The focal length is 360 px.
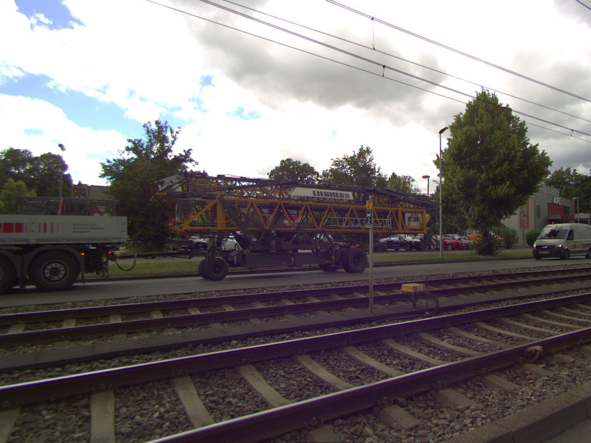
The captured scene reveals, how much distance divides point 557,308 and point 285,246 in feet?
29.4

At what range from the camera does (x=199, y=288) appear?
960 cm

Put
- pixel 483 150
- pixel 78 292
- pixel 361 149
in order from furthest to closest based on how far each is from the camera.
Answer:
1. pixel 361 149
2. pixel 483 150
3. pixel 78 292

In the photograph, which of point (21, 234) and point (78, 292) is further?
point (21, 234)

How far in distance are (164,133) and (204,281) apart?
1297cm

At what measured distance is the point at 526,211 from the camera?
160 feet

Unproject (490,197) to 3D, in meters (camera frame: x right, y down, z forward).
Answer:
(14.05, -1.66, 25.33)

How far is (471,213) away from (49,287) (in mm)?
23531

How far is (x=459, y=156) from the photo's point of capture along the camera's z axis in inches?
1016

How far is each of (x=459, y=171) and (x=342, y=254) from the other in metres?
14.1

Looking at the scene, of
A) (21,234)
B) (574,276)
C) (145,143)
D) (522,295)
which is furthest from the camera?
(145,143)

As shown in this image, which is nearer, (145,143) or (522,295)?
(522,295)

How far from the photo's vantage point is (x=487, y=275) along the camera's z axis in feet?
38.0

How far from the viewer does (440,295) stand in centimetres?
806

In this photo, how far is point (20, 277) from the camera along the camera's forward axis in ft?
32.8

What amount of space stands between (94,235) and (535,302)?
1098cm

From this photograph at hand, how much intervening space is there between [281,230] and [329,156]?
1703 cm

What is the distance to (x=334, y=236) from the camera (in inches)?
597

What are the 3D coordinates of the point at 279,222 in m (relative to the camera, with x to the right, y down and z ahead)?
(-0.61, 0.04, 14.21)

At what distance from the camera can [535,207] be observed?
50.9 m

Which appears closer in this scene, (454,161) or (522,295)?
(522,295)

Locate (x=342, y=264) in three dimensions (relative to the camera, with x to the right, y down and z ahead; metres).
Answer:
(2.21, 1.94, 16.91)

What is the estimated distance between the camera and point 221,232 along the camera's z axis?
13171 millimetres
